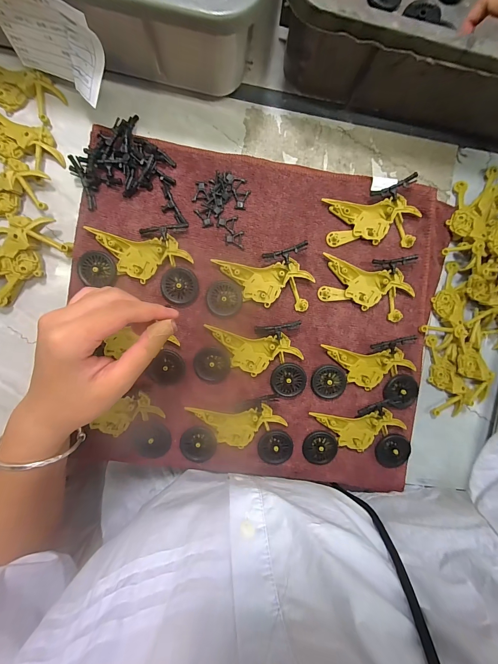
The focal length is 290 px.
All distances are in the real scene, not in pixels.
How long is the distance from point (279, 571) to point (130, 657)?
0.089m

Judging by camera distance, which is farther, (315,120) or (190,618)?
(315,120)

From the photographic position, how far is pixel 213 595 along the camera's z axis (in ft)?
0.558

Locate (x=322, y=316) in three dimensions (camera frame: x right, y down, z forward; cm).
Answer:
(8.2, -1.7, 31.7)

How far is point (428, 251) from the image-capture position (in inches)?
12.46

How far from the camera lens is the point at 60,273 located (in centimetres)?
31.7

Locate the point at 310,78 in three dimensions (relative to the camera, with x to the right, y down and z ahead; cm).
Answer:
(6.1, -25.1, 28.3)

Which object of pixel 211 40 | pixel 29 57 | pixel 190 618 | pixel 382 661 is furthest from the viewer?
pixel 29 57

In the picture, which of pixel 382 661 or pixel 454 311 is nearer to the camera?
pixel 382 661

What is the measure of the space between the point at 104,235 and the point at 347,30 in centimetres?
26.7

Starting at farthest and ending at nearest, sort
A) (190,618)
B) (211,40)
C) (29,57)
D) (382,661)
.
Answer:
(29,57), (211,40), (190,618), (382,661)

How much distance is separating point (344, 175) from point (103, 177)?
0.824 ft

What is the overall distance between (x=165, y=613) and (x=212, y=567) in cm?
3.3

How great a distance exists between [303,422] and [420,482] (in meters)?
0.166

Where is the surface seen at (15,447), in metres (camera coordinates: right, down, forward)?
(-0.166, 0.082, 0.202)

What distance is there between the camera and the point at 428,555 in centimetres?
18.8

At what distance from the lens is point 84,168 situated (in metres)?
0.277

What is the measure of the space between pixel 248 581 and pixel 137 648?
65 mm

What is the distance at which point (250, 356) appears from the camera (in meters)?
0.308

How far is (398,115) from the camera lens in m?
0.312

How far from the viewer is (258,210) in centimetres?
30.5

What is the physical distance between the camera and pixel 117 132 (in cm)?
27.7

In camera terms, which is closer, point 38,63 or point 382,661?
point 382,661
